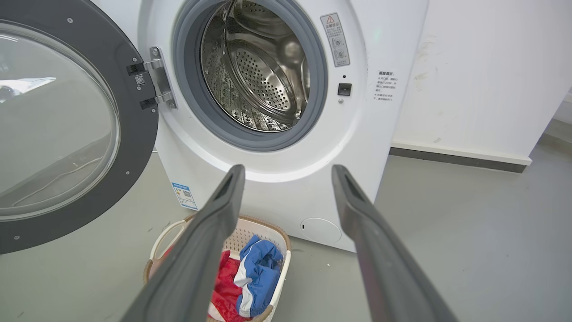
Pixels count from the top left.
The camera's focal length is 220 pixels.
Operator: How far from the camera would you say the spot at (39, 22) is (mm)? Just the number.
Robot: 314
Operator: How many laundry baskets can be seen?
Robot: There is one laundry basket.
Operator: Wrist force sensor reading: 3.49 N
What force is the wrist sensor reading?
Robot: The wrist force sensor reads 3.49 N.
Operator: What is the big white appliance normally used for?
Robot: Washing clothes
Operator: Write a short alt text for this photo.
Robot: A gripper is held in front of an open white front-loading washing machine, with a basket of clothes on the floor.
